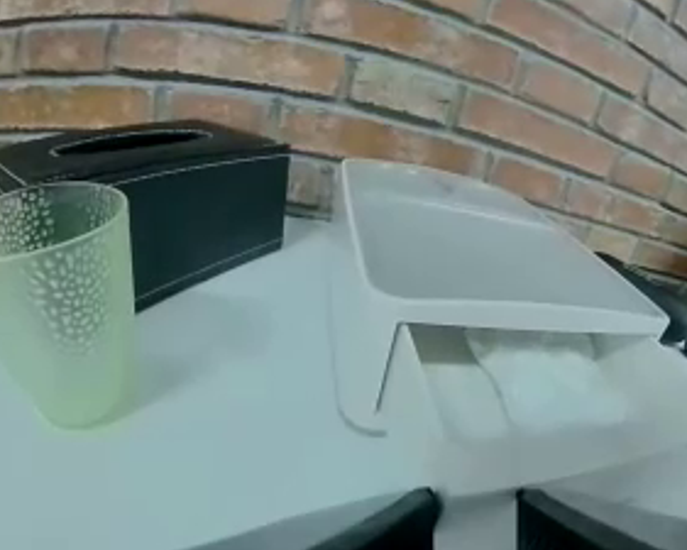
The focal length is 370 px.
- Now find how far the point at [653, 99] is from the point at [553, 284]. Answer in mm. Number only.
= 411
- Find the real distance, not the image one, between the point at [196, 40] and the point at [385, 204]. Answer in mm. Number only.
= 266
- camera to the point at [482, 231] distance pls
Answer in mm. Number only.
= 240
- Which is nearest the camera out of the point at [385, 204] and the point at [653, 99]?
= point at [385, 204]
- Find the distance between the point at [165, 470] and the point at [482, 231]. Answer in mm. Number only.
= 229
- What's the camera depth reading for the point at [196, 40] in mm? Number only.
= 342
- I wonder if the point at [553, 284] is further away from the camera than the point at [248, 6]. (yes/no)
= no
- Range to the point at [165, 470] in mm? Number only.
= 154
